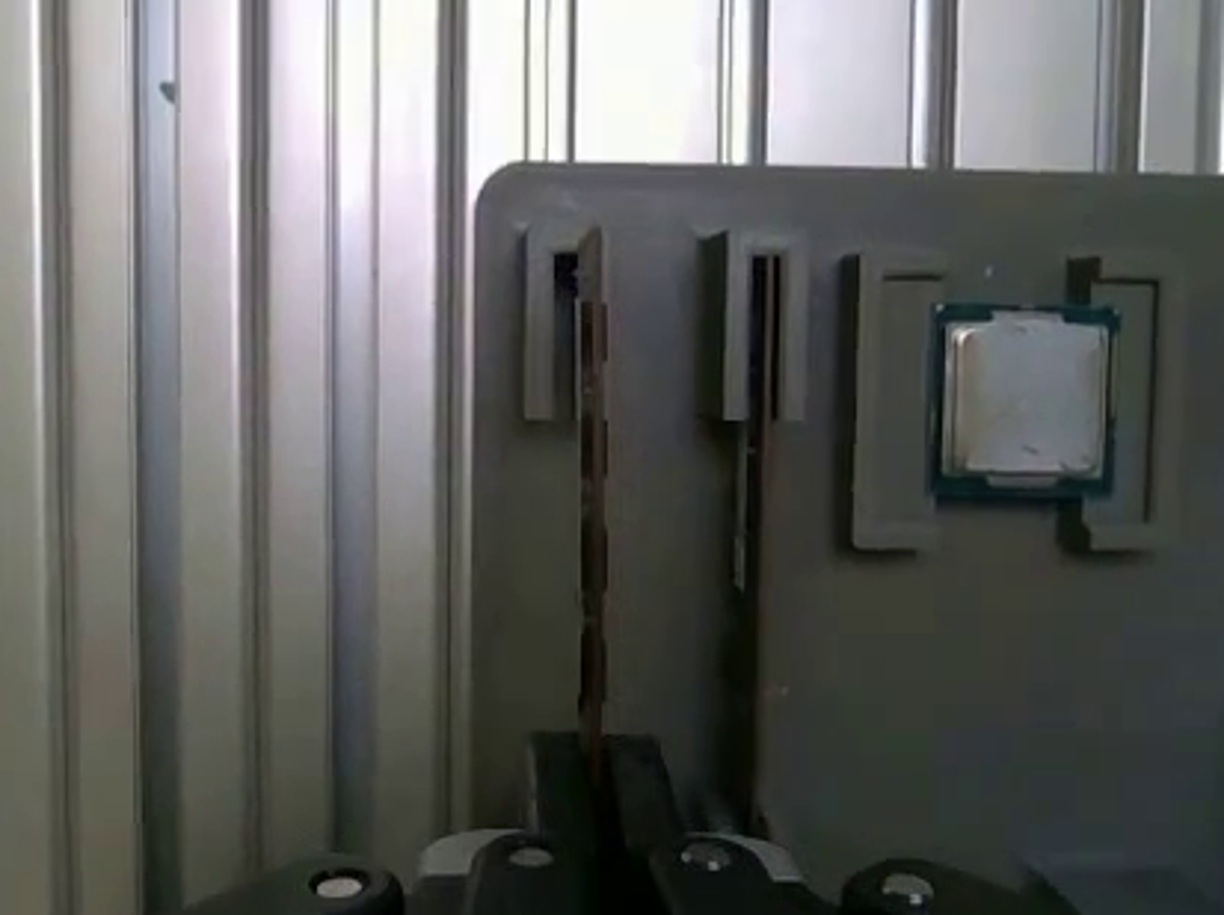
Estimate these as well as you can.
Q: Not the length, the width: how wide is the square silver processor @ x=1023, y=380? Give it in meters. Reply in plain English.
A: The breadth of the square silver processor @ x=1023, y=380 is about 0.032 meters.
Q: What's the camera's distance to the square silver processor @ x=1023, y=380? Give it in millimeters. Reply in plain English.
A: The estimated depth of the square silver processor @ x=1023, y=380 from the camera is 223 millimeters.
